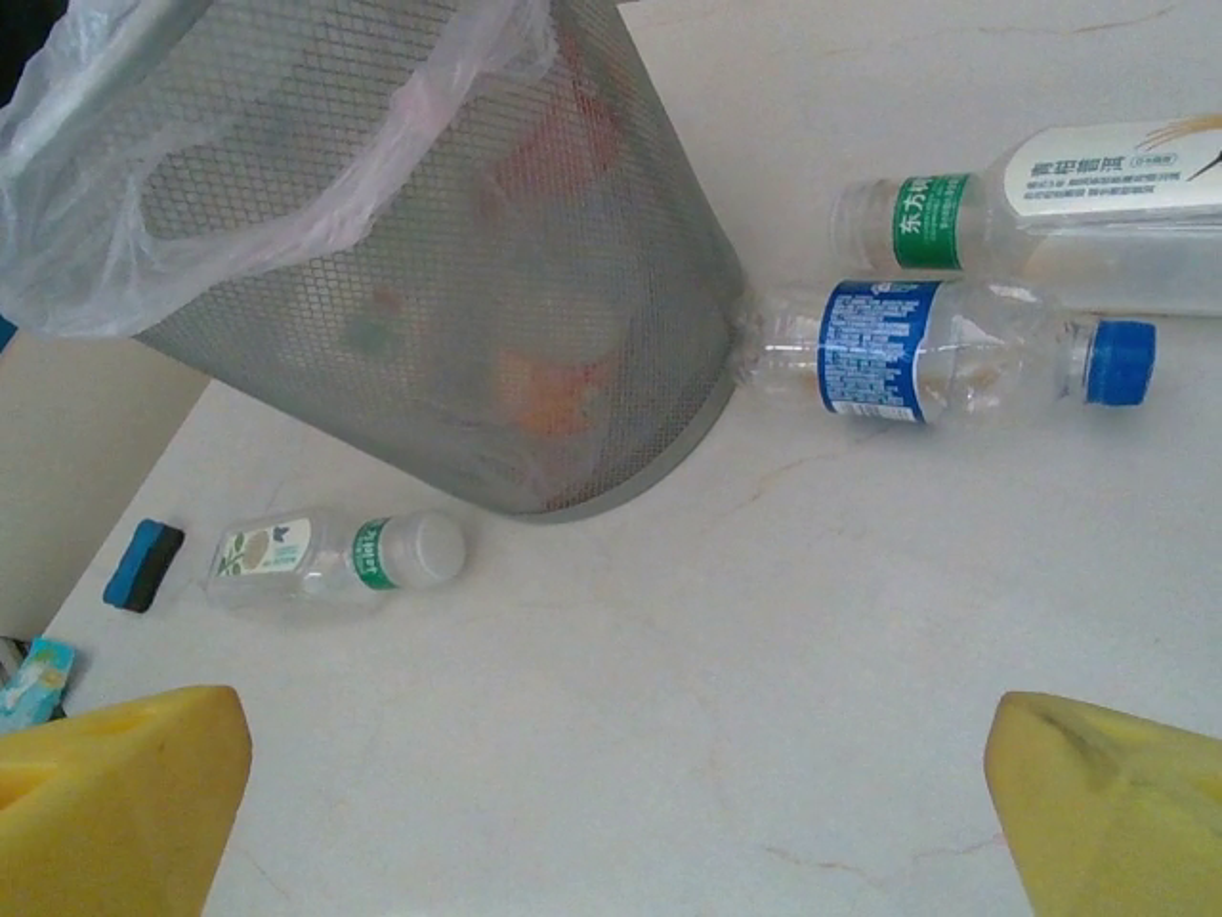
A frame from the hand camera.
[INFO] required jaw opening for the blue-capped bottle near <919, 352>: 53 millimeters
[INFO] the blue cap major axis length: 29 millimeters
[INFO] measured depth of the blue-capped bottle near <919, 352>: 283 millimeters
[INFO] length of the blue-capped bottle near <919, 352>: 154 millimeters
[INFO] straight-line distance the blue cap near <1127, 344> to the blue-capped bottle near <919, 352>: 67 millimeters
